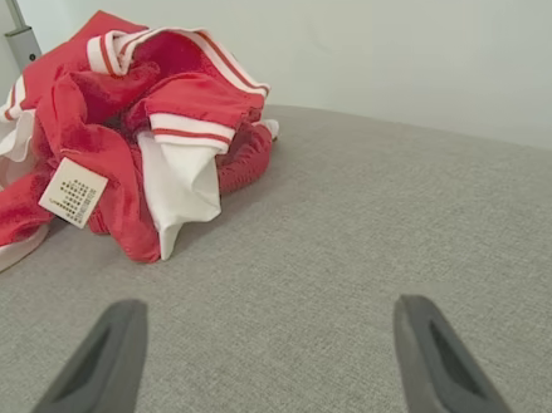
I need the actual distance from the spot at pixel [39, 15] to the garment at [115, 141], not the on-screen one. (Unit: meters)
Around 0.911 meters
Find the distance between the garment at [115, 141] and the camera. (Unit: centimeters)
Around 37.4 centimeters
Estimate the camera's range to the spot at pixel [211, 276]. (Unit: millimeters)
Around 328 millimeters
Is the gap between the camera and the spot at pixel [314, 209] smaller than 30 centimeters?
No
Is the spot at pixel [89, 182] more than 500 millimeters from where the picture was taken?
No
